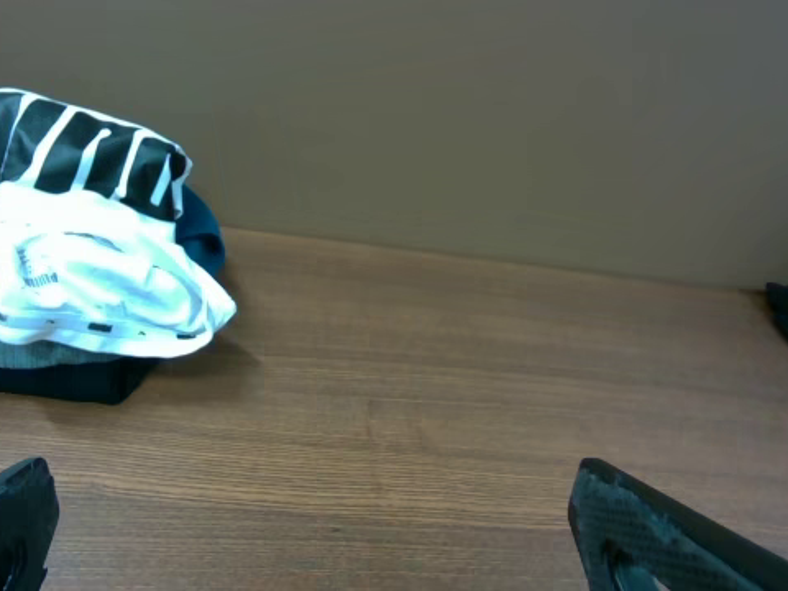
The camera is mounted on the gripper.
**Fingertips to the dark fabric at (104,383), what's the distance?
A. 167 millimetres B. 451 millimetres C. 743 millimetres D. 274 millimetres**
D

